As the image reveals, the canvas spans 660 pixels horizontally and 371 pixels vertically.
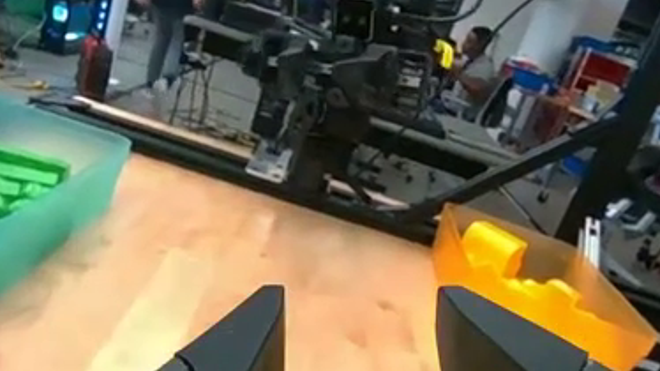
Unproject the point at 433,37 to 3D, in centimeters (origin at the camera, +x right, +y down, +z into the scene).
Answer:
(10.8, -15.4, 61.6)

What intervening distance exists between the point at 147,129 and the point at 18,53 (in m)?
3.668

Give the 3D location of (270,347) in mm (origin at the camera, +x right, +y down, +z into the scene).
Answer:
(-9, 24, 85)

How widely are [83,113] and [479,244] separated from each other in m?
0.559

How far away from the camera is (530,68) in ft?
15.088

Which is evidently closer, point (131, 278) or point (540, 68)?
point (131, 278)

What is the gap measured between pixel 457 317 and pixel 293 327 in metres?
0.388

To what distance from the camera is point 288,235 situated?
0.651 meters

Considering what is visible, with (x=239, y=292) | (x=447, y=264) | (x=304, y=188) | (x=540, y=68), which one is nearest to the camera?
(x=239, y=292)

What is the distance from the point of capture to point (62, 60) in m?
4.028

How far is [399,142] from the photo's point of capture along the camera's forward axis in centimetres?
125.1

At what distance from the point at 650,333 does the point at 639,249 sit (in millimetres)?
4103

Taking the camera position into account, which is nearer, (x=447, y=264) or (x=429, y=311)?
(x=429, y=311)

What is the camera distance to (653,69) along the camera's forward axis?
27.73 inches

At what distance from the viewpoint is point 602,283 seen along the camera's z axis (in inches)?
25.16

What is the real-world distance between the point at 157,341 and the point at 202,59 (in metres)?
1.027

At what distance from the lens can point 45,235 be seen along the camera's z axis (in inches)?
16.55

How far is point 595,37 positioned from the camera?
4.569 meters

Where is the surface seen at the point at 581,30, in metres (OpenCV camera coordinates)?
(1.943, -1.191, 4.570)

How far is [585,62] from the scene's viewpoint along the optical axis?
4620mm

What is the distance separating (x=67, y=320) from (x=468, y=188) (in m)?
0.547

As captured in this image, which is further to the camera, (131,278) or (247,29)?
(247,29)

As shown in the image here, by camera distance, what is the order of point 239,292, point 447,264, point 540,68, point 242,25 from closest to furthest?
point 239,292, point 447,264, point 242,25, point 540,68
